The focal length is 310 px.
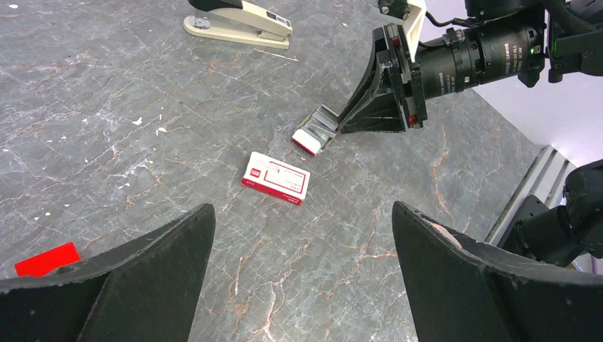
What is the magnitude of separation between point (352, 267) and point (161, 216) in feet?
0.628

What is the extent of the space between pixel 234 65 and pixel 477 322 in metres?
0.411

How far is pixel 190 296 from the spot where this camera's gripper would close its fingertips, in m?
0.061

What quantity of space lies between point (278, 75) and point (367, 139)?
157 millimetres

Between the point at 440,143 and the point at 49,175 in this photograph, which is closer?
the point at 49,175

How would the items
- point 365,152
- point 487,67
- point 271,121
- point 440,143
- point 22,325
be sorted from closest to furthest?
point 22,325, point 487,67, point 271,121, point 365,152, point 440,143

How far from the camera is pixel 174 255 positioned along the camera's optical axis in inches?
4.01

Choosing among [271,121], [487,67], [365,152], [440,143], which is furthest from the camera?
[440,143]

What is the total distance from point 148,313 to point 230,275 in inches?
7.59

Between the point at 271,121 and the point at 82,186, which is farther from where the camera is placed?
the point at 271,121

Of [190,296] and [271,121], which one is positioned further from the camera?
[271,121]

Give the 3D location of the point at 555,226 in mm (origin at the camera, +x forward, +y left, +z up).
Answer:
(377, -308, -67)

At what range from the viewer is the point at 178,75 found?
37.3cm

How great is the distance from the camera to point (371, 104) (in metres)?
0.339

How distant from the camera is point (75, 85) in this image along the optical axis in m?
0.317

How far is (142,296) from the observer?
8.2 cm

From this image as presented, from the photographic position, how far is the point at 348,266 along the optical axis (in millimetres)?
315

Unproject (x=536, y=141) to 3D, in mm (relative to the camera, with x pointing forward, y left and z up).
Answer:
(631, -476, 63)

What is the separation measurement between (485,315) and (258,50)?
1.475ft

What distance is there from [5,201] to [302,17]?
488mm

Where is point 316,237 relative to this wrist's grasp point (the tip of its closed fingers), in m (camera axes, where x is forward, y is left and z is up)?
(0.171, -0.013, -0.050)

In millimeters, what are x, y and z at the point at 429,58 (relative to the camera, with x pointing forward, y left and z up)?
(293, -118, 108)

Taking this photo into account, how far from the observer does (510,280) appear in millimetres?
64

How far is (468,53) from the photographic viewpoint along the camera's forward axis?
0.283 metres

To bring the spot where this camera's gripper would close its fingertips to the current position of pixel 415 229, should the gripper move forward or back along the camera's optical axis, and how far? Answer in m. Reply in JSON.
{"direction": "back", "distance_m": 0.032}

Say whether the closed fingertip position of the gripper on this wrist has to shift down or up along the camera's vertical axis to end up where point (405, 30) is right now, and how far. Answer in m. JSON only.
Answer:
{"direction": "up", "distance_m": 0.141}

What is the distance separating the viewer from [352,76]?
1.652 ft
